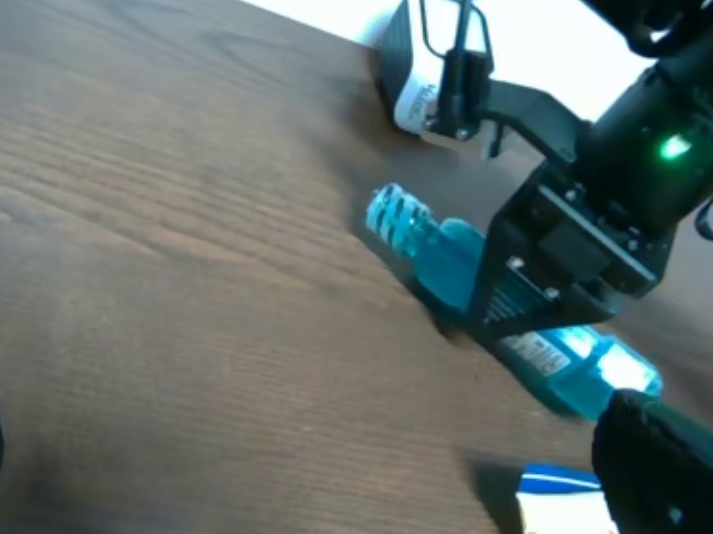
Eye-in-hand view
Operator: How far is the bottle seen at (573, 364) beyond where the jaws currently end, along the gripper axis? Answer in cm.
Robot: 18.2
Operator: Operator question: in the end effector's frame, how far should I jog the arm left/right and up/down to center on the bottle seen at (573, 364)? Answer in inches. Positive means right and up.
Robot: (5.7, -5.6)
